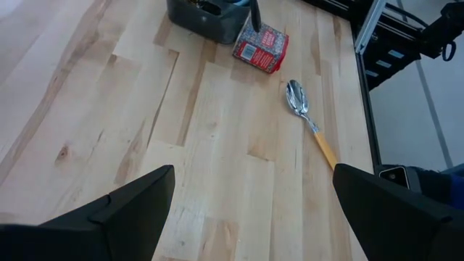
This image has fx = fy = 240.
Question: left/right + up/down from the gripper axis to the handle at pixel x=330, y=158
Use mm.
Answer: Go 143mm to the right and 110mm down.

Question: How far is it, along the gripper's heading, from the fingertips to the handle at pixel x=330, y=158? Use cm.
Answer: About 24.0cm.

